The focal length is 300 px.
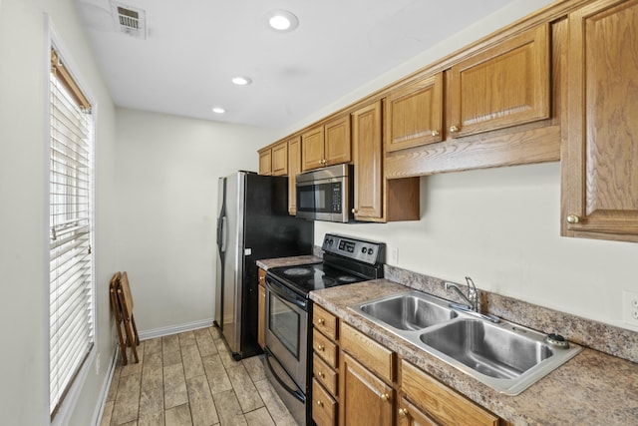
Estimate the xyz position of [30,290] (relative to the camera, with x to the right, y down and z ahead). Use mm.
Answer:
(-1015, 273, 1038)

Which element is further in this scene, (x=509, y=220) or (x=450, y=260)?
(x=450, y=260)

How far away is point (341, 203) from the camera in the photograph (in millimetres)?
2158

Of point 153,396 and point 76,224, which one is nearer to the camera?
point 76,224

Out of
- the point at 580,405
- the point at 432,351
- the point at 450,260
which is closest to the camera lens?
the point at 580,405

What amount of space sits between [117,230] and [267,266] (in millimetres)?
1718

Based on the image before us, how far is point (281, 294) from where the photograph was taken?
89.4 inches

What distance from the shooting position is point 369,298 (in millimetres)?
1829

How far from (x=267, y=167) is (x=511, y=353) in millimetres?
2872

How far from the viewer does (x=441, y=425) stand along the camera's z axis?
3.63 ft

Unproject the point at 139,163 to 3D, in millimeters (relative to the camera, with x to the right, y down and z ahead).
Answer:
(-1966, -544, 3225)

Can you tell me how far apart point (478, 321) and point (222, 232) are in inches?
100

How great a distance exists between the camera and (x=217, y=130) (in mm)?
3635

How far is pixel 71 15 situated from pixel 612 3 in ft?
7.46

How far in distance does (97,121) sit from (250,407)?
2402 millimetres

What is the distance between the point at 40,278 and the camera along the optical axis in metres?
1.12

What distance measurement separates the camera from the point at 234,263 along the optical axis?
9.54ft

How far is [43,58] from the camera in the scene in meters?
1.13

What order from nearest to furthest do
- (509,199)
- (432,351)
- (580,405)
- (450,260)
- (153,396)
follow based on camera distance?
1. (580,405)
2. (432,351)
3. (509,199)
4. (450,260)
5. (153,396)

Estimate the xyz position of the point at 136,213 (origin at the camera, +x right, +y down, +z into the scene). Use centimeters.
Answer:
(-199, 1, 321)

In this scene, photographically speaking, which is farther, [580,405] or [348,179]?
[348,179]

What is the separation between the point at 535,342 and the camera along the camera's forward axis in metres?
1.29

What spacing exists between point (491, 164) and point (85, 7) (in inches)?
86.7
